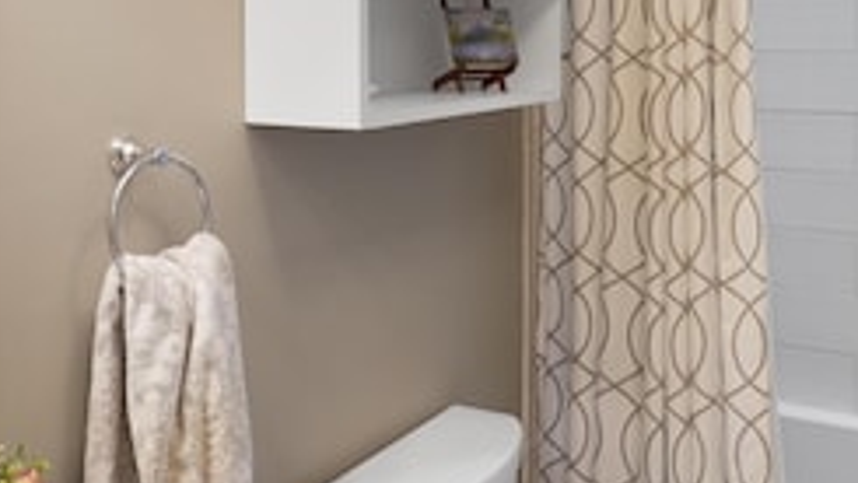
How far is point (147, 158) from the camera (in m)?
1.50
